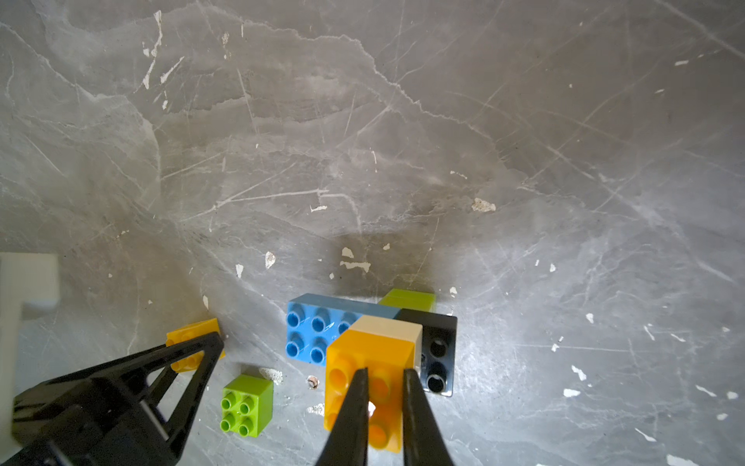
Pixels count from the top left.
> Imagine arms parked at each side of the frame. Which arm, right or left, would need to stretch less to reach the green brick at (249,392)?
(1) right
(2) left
2
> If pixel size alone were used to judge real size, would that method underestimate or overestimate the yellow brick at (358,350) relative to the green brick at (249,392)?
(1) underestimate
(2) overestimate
2
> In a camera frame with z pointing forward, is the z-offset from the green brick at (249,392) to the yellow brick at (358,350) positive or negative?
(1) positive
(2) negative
2
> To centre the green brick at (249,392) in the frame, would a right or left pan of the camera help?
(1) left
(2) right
1
